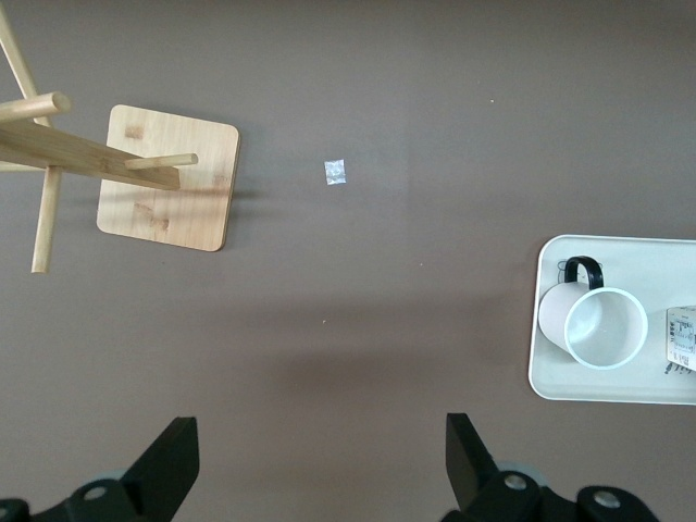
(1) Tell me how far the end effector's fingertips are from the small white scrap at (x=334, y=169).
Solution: around 41.8 cm
